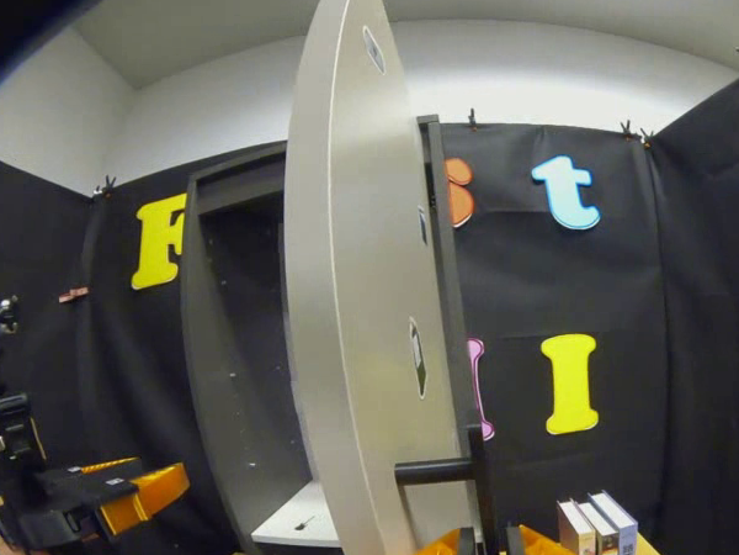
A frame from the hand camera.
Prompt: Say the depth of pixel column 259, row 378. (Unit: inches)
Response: Roughly 25.7 inches from the viewpoint.

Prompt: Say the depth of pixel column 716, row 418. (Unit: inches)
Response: Roughly 23.0 inches from the viewpoint.

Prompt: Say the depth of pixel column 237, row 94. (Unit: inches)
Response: Roughly 43.6 inches from the viewpoint.

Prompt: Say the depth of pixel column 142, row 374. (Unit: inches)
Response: Roughly 34.2 inches from the viewpoint.

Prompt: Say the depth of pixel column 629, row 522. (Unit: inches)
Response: Roughly 14.2 inches from the viewpoint.

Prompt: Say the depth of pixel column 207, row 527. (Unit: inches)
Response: Roughly 31.0 inches from the viewpoint.

